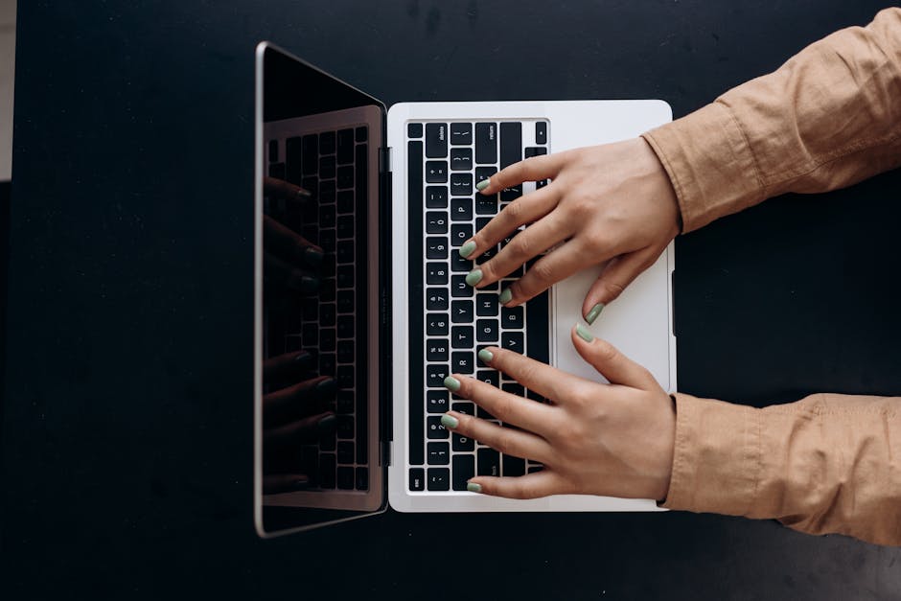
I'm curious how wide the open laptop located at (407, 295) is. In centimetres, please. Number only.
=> 30.6
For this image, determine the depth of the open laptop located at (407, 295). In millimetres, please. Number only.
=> 519
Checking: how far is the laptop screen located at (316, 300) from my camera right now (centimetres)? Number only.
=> 47.0
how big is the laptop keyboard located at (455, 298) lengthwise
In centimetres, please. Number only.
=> 26.9
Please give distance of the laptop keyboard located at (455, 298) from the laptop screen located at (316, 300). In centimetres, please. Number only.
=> 10.5
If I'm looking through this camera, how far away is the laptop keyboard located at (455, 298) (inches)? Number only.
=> 20.5
